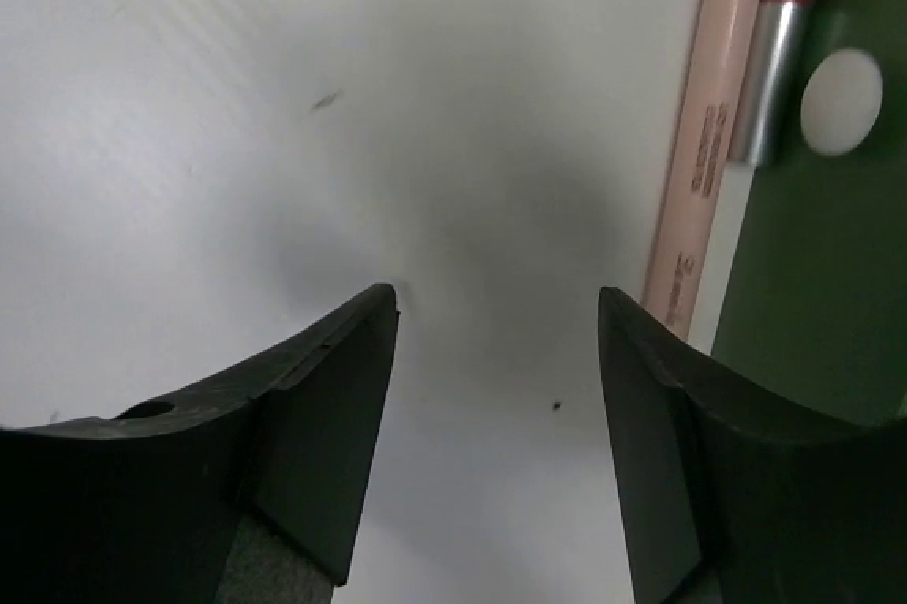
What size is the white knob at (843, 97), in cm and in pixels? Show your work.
Actual size ≈ 2.2 cm
Opposite edges: (817, 151), (866, 52)
Size in the image = √((866 - 817)² + (151 - 52)²) = 110 px
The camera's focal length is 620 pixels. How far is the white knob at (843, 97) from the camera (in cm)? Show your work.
Depth = focal length × actual size / size in the image = 620 × 2.2 / 110 = 12.4 cm
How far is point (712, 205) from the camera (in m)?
0.158
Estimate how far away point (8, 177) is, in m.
0.133
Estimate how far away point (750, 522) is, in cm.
5.5
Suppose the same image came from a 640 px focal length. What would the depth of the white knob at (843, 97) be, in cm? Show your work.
Depth = focal length × actual size / size in the image = 640 × 2.2 / 110 = 12.8 cm
